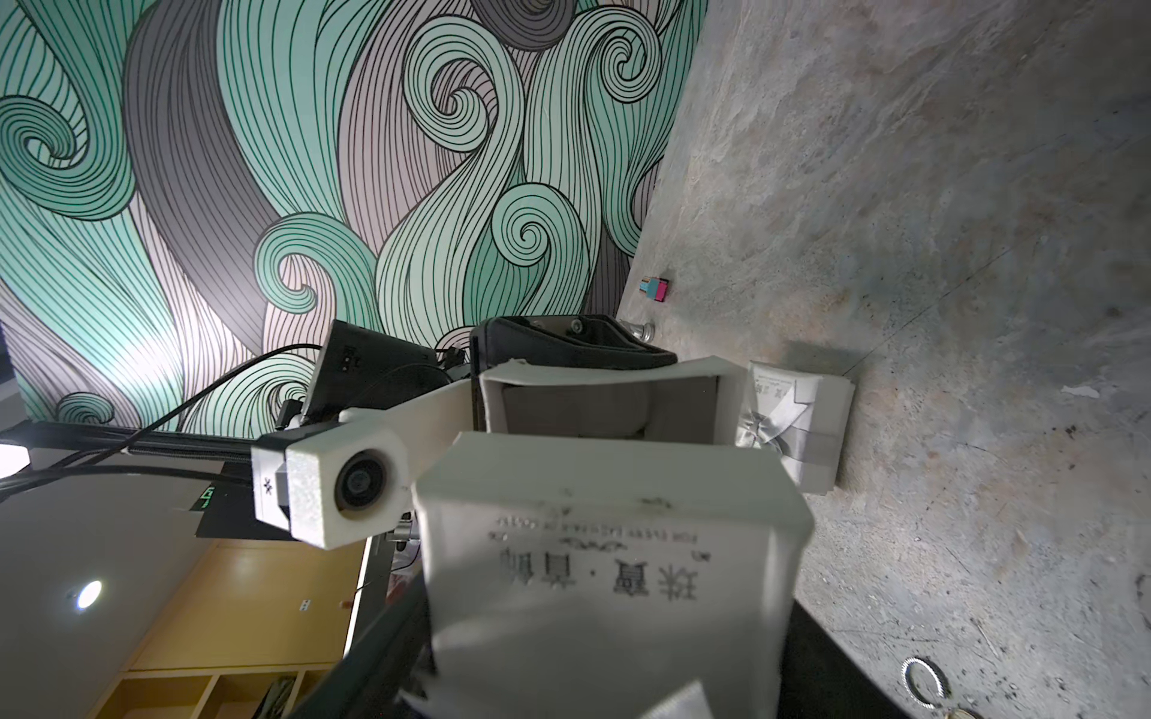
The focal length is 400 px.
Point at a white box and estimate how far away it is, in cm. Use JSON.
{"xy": [613, 558], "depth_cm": 6.7}
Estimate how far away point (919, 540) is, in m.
0.22
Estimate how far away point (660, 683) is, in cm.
7.1
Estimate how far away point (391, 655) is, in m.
0.07
